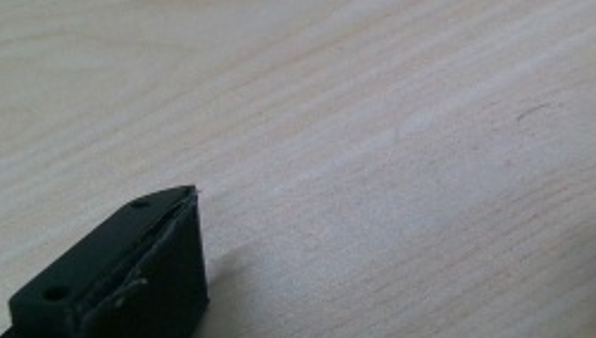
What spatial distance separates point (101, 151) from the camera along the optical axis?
12.2 cm

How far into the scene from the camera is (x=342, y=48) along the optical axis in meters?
0.128

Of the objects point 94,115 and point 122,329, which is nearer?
point 122,329

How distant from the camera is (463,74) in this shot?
0.391 ft

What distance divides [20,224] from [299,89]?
6.5 cm

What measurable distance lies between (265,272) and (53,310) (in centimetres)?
4.6

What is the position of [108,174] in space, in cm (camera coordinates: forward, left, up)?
(11.8, 4.0, -0.1)

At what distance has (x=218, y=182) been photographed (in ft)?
0.373

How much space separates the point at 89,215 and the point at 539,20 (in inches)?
4.52

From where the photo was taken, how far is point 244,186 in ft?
0.369

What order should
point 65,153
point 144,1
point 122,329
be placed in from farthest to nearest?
1. point 144,1
2. point 65,153
3. point 122,329

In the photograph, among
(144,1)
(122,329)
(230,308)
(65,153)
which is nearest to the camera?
(122,329)

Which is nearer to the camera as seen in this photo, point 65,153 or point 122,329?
point 122,329

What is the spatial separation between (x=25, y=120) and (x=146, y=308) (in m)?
0.075

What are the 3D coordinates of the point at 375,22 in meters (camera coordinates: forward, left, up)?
(0.131, -0.020, 0.037)

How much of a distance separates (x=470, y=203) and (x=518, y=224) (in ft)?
0.034

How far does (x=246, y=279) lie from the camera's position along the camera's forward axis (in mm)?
102

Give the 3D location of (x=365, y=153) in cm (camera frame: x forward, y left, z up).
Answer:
(11.2, -1.5, 0.3)

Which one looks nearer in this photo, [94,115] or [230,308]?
[230,308]

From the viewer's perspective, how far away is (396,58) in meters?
0.124

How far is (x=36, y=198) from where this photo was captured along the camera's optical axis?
0.386 ft

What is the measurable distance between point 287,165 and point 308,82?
0.075 feet

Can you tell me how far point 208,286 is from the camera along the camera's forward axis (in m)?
0.103
